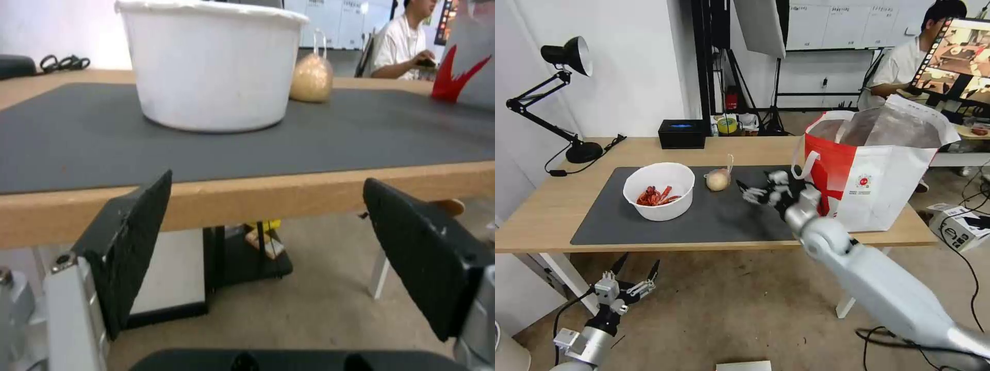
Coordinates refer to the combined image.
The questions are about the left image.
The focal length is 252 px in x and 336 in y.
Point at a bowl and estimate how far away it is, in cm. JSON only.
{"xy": [208, 67], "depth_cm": 24.4}
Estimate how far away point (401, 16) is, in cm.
202.3
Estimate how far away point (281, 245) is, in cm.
131.8
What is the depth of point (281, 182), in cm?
21.0
